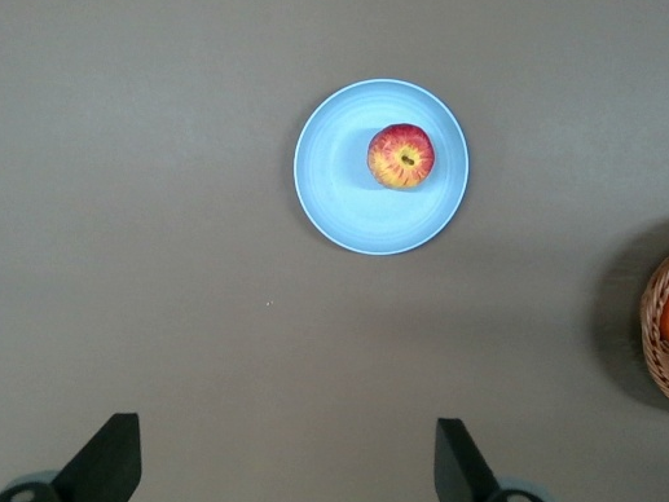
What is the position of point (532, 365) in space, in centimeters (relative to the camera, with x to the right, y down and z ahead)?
(25.0, 14.5, 63.8)

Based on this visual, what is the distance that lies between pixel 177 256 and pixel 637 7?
607 mm

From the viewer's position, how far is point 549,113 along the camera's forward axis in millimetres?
592

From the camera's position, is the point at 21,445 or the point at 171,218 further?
the point at 21,445

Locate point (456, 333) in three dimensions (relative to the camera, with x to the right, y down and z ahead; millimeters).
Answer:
(152, 103, 632)

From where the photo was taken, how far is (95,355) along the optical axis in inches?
25.25

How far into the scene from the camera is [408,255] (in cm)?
61.8

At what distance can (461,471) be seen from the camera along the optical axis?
120mm

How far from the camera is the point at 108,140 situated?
0.600 m

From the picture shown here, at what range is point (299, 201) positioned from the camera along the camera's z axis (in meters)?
0.610

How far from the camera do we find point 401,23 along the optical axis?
0.578m

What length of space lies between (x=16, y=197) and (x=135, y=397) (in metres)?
0.296

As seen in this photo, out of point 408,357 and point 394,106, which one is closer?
point 394,106

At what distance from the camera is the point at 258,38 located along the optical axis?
582mm

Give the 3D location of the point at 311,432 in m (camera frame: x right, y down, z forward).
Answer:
(-0.031, 0.239, 0.654)

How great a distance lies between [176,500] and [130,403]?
151 millimetres

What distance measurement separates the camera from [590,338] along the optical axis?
0.632 metres

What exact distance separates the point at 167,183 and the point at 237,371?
254mm

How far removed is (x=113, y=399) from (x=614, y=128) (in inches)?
27.90

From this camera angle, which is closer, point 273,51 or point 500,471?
point 273,51

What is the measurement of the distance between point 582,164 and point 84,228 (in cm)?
61.1
